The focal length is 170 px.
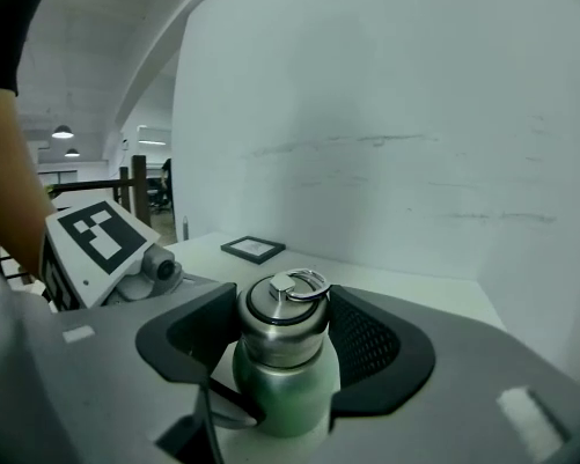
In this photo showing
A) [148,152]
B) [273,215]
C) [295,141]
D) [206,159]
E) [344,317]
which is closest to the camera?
[344,317]

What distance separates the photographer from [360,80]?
279 millimetres

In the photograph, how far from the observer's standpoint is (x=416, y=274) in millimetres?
331

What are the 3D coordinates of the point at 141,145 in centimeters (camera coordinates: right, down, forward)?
(-368.1, -199.7, 316.1)

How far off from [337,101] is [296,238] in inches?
14.04

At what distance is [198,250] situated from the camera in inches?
18.72

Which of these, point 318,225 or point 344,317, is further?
point 318,225

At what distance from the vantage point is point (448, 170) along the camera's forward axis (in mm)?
251

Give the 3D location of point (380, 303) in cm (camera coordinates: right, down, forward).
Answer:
(3.9, 3.3, 7.2)

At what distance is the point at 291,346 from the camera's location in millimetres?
82

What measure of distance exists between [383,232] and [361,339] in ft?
1.079

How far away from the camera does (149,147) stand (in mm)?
3352

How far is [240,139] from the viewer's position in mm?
492

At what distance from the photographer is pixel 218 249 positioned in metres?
0.490

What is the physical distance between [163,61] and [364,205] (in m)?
2.109

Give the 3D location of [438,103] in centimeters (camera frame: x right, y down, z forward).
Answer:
(29.2, -23.4, 22.0)

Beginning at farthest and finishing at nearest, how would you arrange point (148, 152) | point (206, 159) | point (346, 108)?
point (148, 152)
point (206, 159)
point (346, 108)

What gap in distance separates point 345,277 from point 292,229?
187mm

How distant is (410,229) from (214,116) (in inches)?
27.99

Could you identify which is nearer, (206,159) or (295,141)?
(295,141)

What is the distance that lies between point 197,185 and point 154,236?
2.124 feet

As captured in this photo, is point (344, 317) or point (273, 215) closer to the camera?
point (344, 317)

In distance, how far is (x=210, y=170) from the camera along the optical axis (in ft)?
1.991
